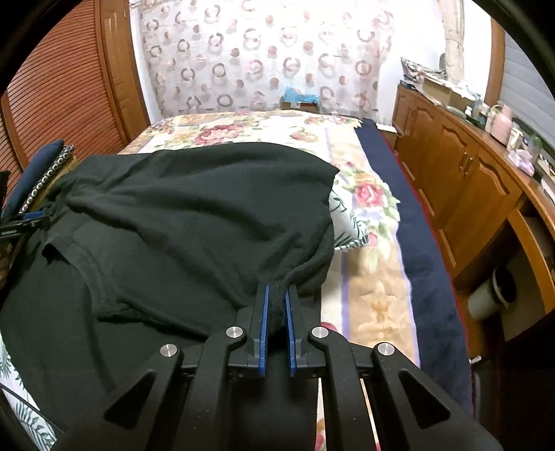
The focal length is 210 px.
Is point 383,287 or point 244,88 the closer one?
point 383,287

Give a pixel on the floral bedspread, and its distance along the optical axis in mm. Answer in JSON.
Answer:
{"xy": [368, 278], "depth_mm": 443}

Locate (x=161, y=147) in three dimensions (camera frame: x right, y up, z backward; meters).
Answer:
(-0.595, 0.458, -0.932)

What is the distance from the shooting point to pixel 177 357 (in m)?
0.061

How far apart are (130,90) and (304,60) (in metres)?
1.487

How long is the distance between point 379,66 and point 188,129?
5.024 feet

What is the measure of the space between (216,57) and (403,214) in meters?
1.855

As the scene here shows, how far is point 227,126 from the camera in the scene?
41.37 inches

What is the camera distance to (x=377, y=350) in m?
0.064

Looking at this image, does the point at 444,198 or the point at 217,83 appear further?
the point at 217,83

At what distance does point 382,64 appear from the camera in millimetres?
1186

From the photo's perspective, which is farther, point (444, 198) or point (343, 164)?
point (444, 198)

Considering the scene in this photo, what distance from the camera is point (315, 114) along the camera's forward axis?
1117 mm

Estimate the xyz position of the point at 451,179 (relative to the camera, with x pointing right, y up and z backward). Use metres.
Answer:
(0.926, 0.306, -0.850)

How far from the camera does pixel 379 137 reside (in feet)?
3.154

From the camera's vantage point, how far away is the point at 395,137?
1510 mm

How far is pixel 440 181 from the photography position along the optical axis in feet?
3.132

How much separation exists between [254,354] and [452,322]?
526mm
